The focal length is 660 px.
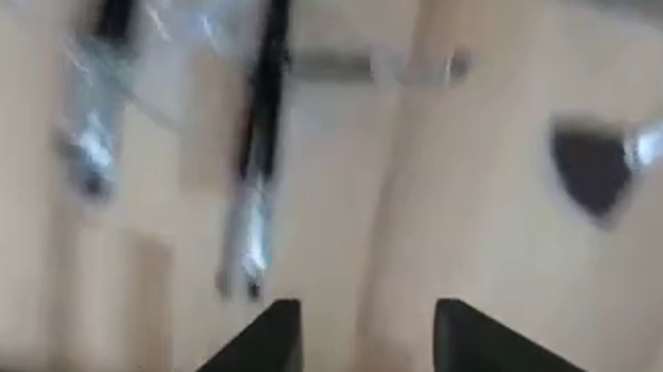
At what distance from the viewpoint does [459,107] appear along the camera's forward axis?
0.897ft

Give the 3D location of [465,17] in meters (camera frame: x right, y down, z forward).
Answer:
(0.051, -0.065, 0.261)

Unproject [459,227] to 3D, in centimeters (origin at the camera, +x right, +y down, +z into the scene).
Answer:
(5.6, 1.9, 29.3)

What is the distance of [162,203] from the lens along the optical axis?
0.307 meters

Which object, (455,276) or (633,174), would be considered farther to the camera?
(455,276)

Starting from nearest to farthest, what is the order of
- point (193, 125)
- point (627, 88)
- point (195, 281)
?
1. point (627, 88)
2. point (193, 125)
3. point (195, 281)

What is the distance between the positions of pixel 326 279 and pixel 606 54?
152 mm

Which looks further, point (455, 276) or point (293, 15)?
point (455, 276)

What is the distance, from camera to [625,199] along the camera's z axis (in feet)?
0.915

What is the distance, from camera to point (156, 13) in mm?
275

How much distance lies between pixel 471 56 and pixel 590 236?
0.309ft

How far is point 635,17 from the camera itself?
25.3cm

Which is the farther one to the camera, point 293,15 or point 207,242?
point 207,242

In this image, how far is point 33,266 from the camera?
33.0 centimetres

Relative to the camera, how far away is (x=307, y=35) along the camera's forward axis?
10.65 inches

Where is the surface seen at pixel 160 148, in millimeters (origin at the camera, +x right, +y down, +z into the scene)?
(-77, -17, 297)

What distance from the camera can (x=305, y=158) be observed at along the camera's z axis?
290 mm

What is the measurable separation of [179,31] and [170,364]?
0.566 ft

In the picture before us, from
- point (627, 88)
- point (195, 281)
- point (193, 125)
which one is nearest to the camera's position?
point (627, 88)

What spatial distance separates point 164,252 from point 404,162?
0.123m

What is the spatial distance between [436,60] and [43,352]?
256 mm

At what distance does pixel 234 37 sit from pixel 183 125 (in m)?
0.046

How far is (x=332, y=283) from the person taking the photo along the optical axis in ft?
1.021
